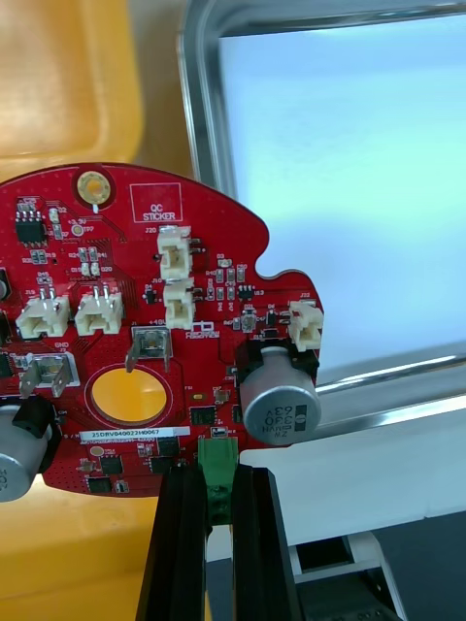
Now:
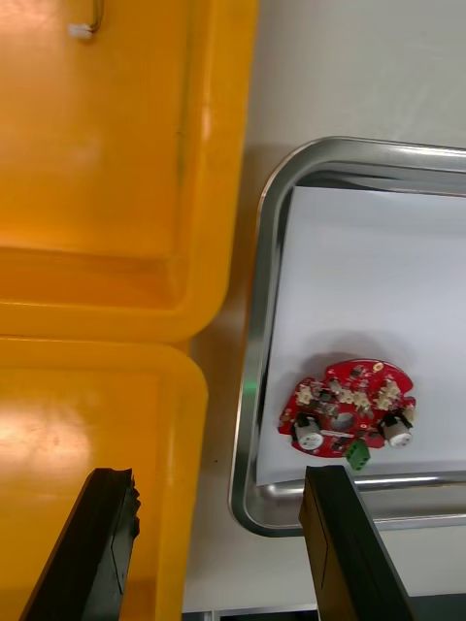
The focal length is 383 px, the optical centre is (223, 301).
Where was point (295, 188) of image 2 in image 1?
[220, 41]
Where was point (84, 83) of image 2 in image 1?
out of view
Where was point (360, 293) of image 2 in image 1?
[319, 152]
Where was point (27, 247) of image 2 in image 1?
out of view
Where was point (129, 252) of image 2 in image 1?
[61, 148]
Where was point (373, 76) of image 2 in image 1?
out of view
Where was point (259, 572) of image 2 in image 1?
[288, 502]
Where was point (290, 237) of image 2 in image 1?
[226, 98]
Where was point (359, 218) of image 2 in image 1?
[296, 64]
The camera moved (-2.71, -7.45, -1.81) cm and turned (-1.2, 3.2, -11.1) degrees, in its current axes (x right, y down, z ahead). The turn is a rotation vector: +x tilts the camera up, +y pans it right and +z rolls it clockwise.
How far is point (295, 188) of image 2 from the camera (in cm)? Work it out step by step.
Match in image 1: (220, 41)
Lens distortion: small
With the camera's turn undone = (220, 41) rotated by (1.2, -3.2, 11.1) degrees = (250, 32)
Parallax in y = 32 - 188 = -156 px
Pixels from centre = 32 - 301 = -269 px
Depth = (focal length · move down - pixels from centre · move ahead) / parallax = (383 · (-7.45) - (-269) · (-1.81)) / (-156) = (-2853.35 - 486.89) / (-156) = -3340.24 / (-156) = 21.4 cm
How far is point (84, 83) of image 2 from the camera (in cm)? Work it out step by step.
Match in image 1: out of view, so can't triangulate
Estimated depth ≈ 18.2 cm
